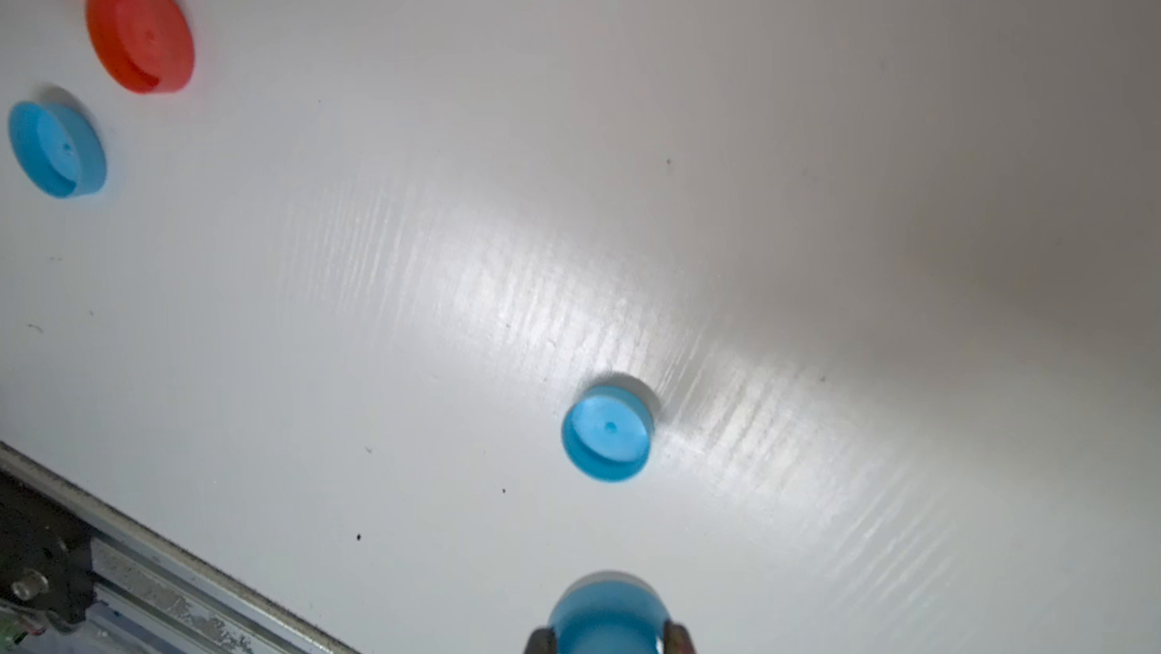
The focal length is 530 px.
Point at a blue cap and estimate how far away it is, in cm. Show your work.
Pixel: (55, 146)
Endpoints: (15, 154), (98, 140)
Size in pixels = sqrt((98 - 15)^2 + (154 - 140)^2) = 84 px
Actual size: about 2.7 cm
Depth = focal length * actual size / size in pixels = 530 * 2.7 / 84 = 17.0 cm
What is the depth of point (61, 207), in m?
0.173
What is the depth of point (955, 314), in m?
0.127
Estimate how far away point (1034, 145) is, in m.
0.112
